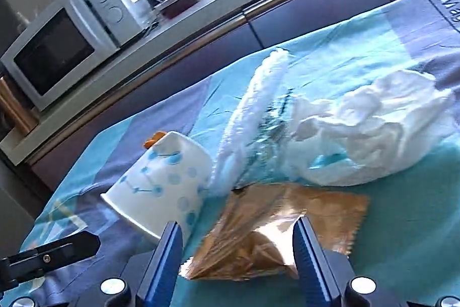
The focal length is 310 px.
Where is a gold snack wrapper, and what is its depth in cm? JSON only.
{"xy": [248, 243], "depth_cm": 15.8}
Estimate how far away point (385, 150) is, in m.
0.15
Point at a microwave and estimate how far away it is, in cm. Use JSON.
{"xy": [100, 11], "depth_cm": 75.0}
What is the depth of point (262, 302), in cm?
15.3
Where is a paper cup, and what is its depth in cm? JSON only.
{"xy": [164, 186], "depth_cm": 21.6}
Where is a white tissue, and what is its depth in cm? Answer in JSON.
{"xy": [363, 136], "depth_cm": 15.0}
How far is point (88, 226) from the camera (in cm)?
32.1
